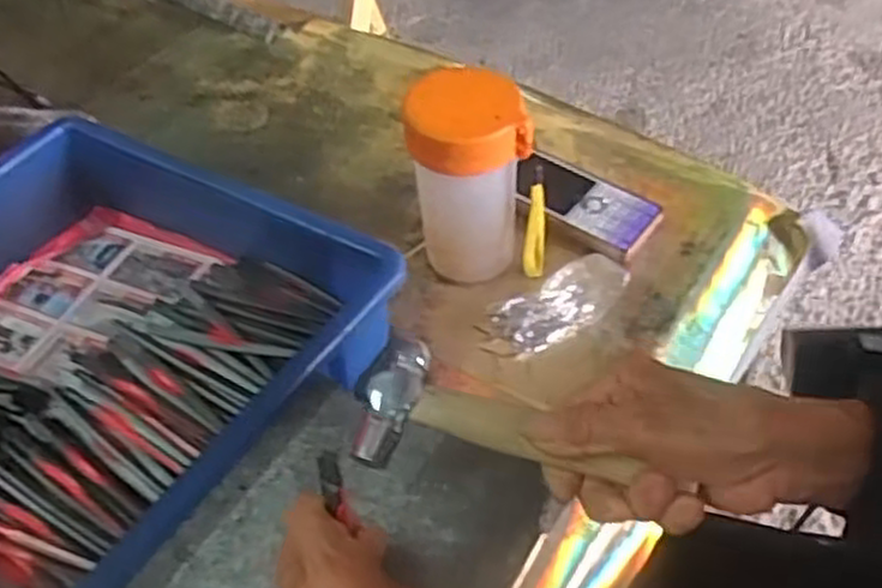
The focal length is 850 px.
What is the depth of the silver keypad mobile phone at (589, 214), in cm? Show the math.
Edges: (516, 173), (652, 232)
Actual span across the line of sight ~ 10.6 cm
Span in the image = sqrt((652 - 516)**2 + (232 - 173)**2) = 148 px
Distance from the camera = focal length * actual span / span in the image = 850 * 10.6 / 148 = 60.9 cm
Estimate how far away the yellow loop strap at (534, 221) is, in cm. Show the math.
Edges: (540, 164), (531, 277)
Actual span across the line of sight ~ 7.2 cm
Span in the image = sqrt((540 - 531)**2 + (277 - 164)**2) = 113 px
Distance from the camera = focal length * actual span / span in the image = 850 * 7.2 / 113 = 54.2 cm
